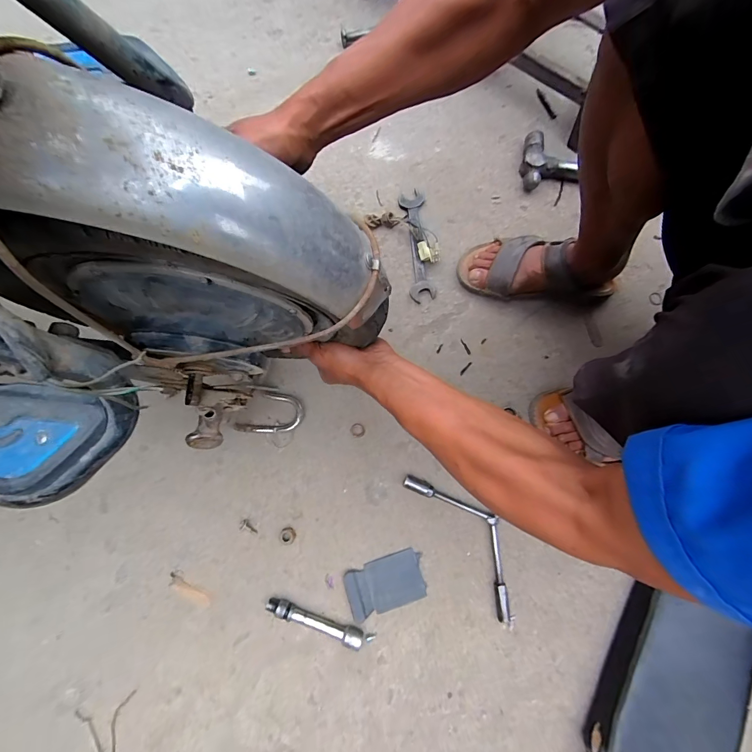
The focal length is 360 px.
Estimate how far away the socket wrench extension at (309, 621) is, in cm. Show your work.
Opposite edges: (267, 601), (364, 642)
Physical span parallel to the image plane ~ 14.6 cm
Apparent span = sqrt((364 - 267)**2 + (642 - 601)**2) = 105 px
Distance from the camera = focal length * physical span / apparent span = 360 * 14.6 / 105 = 50.1 cm
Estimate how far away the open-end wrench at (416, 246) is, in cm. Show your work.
Opposite edges: (416, 189), (430, 297)
Physical span parallel to the image plane ~ 18.9 cm
Apparent span = sqrt((430 - 416)**2 + (297 - 189)**2) = 109 px
Distance from the camera = focal length * physical span / apparent span = 360 * 18.9 / 109 = 62.4 cm
